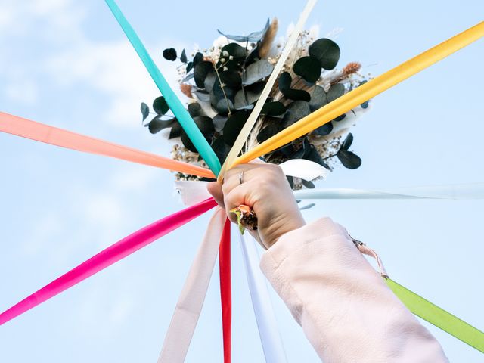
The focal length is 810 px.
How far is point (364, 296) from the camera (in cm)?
63.8
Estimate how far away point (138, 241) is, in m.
0.91
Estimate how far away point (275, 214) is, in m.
0.73
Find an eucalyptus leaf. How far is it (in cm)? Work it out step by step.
Pixel: (249, 36)
Edge pixels: (220, 33), (265, 32)
Span in the image = sqrt((265 - 220)^2 + (33 - 32)^2) = 45 px
True span ≈ 6.0 cm
Distance from the camera = focal length * true span / span in the image = 810 * 6.0 / 45 = 108.0 cm
